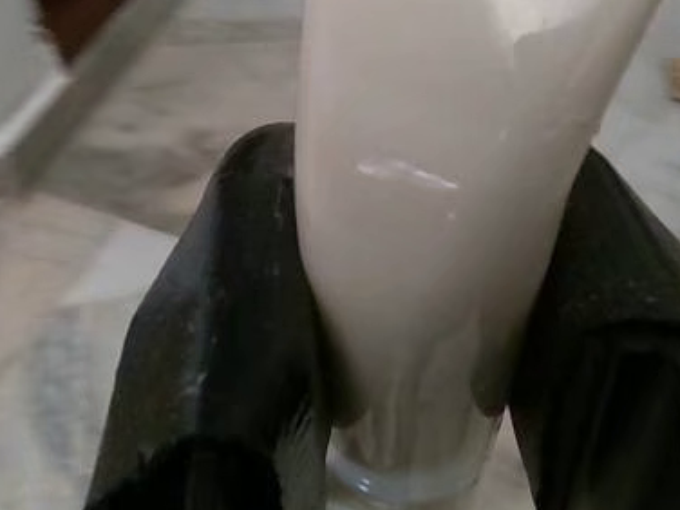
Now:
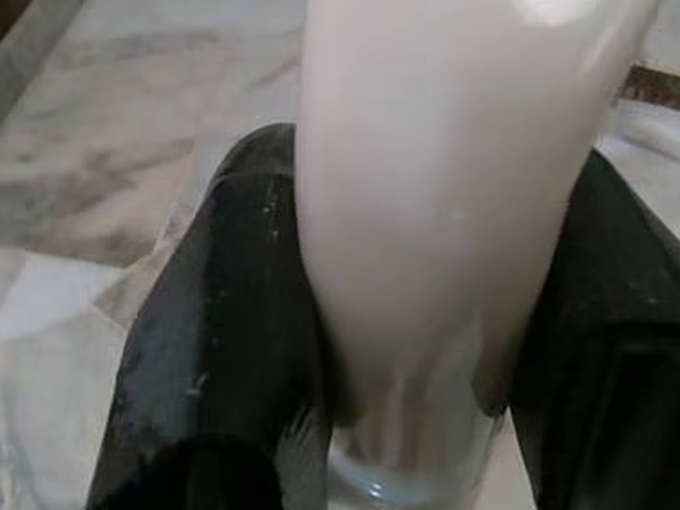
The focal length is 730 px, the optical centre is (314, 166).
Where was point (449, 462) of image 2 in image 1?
on the gripper
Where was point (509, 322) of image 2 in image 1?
on the gripper
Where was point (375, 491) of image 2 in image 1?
moved
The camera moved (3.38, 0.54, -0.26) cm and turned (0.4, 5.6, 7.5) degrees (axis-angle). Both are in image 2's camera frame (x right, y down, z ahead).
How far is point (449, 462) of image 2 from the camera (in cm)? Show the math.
Same point in image 1: it moves with the camera, so can't triangulate
Estimated depth ≈ 8.0 cm
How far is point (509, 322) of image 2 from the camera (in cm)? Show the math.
Same point in image 1: it moves with the camera, so can't triangulate
Estimated depth ≈ 6.2 cm
